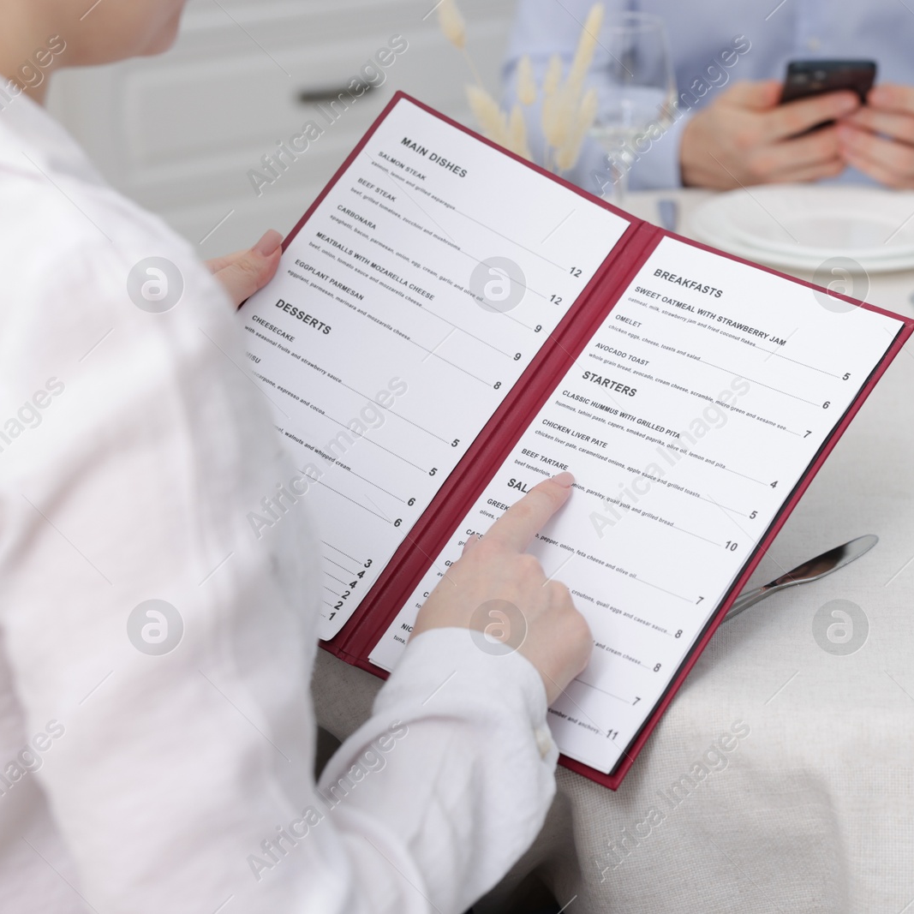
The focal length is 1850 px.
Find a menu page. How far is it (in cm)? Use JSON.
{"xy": [409, 329], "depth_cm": 112.9}
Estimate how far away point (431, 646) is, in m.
1.00
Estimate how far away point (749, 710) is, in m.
0.98
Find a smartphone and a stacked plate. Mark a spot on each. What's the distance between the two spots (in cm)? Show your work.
Smartphone: at (827, 78), depth ≈ 172.5 cm
Stacked plate: at (836, 228), depth ≈ 157.9 cm
Gap across the image ≈ 15.7 cm
Depth gap = 172.5 − 157.9 = 14.6 cm
Total distance = √(gap across the image² + depth gap²) = √(15.7² + 14.6²) = 21.4 cm
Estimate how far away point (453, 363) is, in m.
1.12
